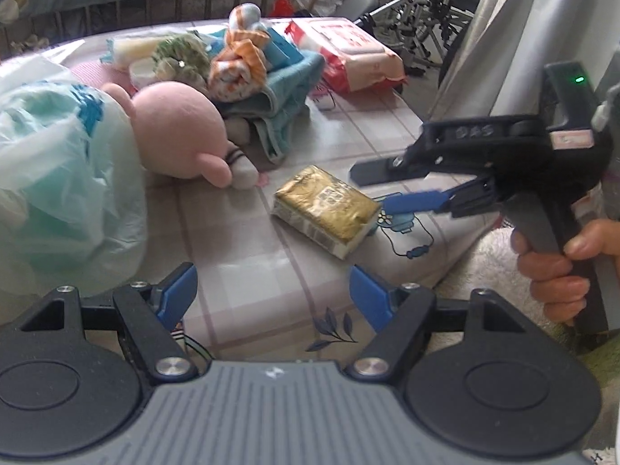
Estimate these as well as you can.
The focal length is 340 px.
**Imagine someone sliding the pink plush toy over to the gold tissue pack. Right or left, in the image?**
right

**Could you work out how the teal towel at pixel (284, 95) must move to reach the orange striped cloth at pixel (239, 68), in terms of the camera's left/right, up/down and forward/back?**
left: 4.1cm, then up: 1.4cm, then back: 3.9cm

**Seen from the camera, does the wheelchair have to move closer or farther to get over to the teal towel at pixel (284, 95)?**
closer

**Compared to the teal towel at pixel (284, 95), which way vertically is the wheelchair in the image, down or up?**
up

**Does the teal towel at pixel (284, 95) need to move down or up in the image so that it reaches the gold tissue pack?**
down

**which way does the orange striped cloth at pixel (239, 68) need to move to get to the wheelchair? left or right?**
right

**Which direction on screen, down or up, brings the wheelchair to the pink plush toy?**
down

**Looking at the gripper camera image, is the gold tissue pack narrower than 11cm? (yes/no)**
yes

